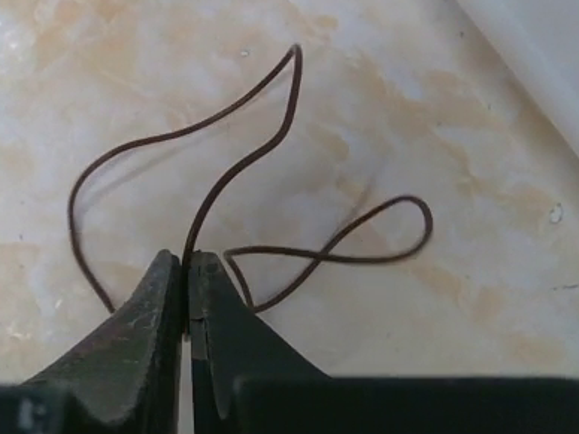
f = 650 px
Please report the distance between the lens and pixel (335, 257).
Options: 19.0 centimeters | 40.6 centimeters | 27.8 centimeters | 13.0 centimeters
19.0 centimeters

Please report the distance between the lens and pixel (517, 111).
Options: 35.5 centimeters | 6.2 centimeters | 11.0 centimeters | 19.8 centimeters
19.8 centimeters

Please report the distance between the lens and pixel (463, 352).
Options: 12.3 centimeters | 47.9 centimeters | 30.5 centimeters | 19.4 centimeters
19.4 centimeters

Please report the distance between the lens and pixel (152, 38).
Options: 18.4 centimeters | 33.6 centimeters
18.4 centimeters

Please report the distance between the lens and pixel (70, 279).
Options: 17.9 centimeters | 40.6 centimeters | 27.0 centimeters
17.9 centimeters

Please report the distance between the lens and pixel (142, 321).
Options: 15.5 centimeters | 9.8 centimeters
9.8 centimeters

